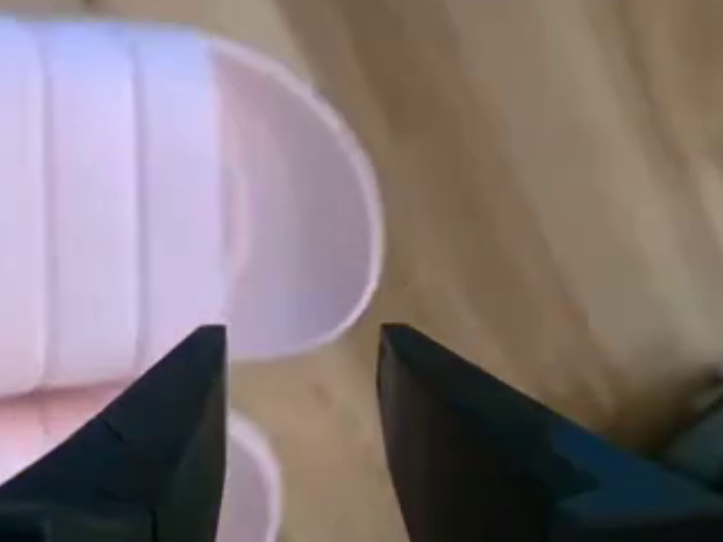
farther from camera: the surface at (672, 104) or the surface at (23, 236)? -> The surface at (672, 104)
What depth does the camera see the surface at (616, 276) at? -> 306 millimetres
The surface at (415, 361) and the surface at (303, 451): which one is nearer to the camera? -> The surface at (415, 361)
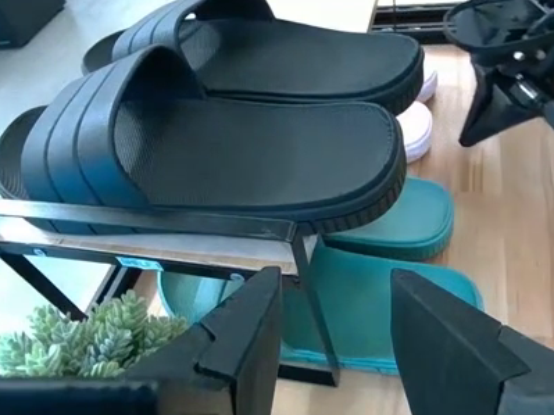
farther from camera: the surface at (440, 346) or the surface at (526, 133)? -> The surface at (526, 133)
What depth does the camera see the surface at (514, 143) at? -> 429 millimetres
The surface at (410, 201) and the surface at (124, 362): which one is nearer to the camera? -> The surface at (124, 362)
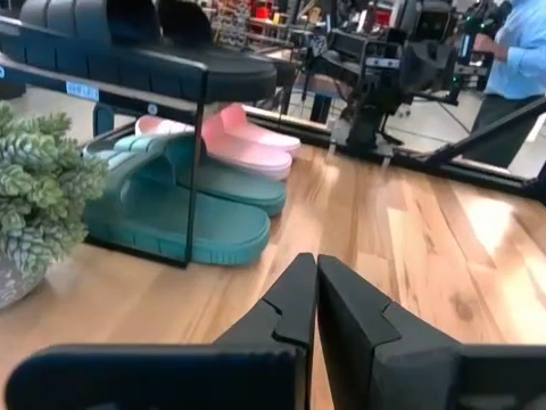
farther from camera: the surface at (513, 277) or the surface at (281, 325)? -> The surface at (513, 277)
What depth does the camera see the surface at (13, 158) at? -> 216 millimetres
The surface at (398, 104) and the surface at (402, 251): which one is nearer to the camera? -> The surface at (402, 251)
